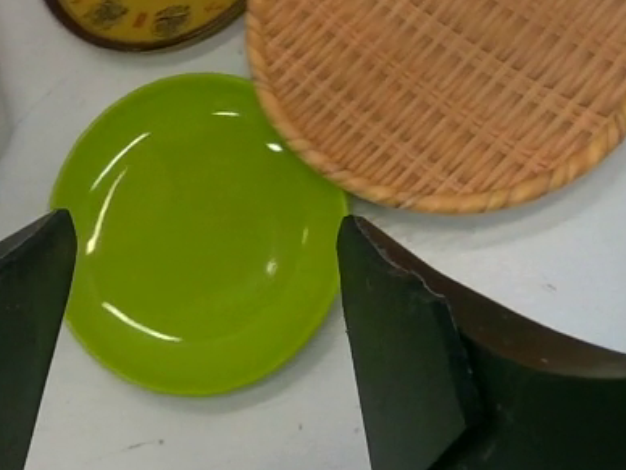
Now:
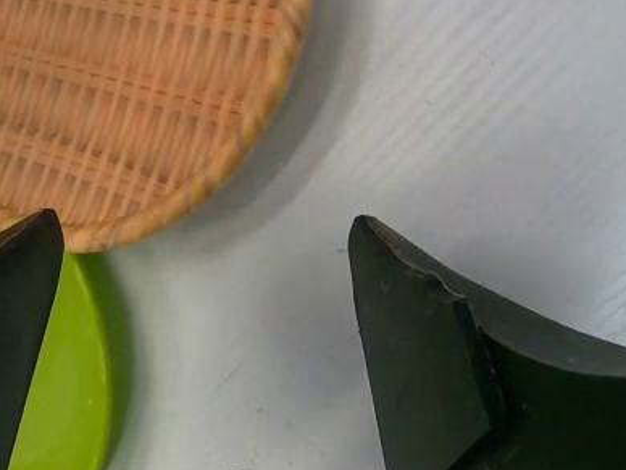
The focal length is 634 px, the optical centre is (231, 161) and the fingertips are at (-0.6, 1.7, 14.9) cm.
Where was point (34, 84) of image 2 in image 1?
[362, 66]
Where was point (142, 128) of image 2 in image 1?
[451, 139]
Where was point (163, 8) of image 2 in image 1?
[499, 71]
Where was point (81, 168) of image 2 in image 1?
[385, 143]
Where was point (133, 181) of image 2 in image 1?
[432, 171]
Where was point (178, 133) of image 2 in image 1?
[484, 157]
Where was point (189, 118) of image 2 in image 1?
[497, 152]
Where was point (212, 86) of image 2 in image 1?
[526, 140]
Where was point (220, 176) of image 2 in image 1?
[519, 200]
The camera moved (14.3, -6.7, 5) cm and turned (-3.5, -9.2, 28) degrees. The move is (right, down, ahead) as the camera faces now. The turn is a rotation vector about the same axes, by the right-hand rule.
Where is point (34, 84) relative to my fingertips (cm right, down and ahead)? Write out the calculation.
Match in image 1: (362, 66)
Lens distortion: small
With the camera's turn undone = (362, 66) rotated by (3.5, 9.2, -28) degrees = (397, -56)
Parallax in x = 397 − 34 = 363 px
Pixels from centre = 397 − 231 = 166 px
Depth = (focal length × move right − pixels from centre × move ahead) ÷ parallax = (634 × 14.3 − 166 × 5) ÷ 363 = (9066.2 − 830) ÷ 363 = 8236.2 ÷ 363 = 22.7 cm
Right of the camera = (x − centre x) × depth ÷ focal length = (34 − 231) × 22.7 ÷ 634 = -7.1 cm
Down from the camera = (y − centre y) × depth ÷ focal length = (84 − 161) × 22.7 ÷ 634 = -2.8 cm
From the fingertips = (right, down, depth) − fingertips = (-7.1, -2.8, 22.7) − (-0.6, 1.7, 14.9) = (-6.5, -4.5, 7.8) cm
Between the fingers? no
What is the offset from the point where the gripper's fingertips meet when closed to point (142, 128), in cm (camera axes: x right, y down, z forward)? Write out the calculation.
Match in image 1: (451, 139)
Lens distortion: small
With the camera's turn undone = (451, 139) rotated by (3.5, 9.2, -28) degrees = (522, -36)
Parallax in x = 522 − 142 = 380 px
Pixels from centre = 522 − 231 = 291 px
Depth = (focal length × move right − pixels from centre × move ahead) ÷ parallax = (634 × 14.3 − 291 × 5) ÷ 380 = (9066.2 − 1455) ÷ 380 = 7611.2 ÷ 380 = 20.0 cm
Right of the camera = (x − centre x) × depth ÷ focal length = (142 − 231) × 20.0 ÷ 634 = -2.8 cm
Down from the camera = (y − centre y) × depth ÷ focal length = (128 − 161) × 20.0 ÷ 634 = -1.0 cm
From the fingertips = (right, down, depth) − fingertips = (-2.8, -1.0, 20.0) − (-0.6, 1.7, 14.9) = (-2.2, -2.7, 5.1) cm
Between the fingers? no
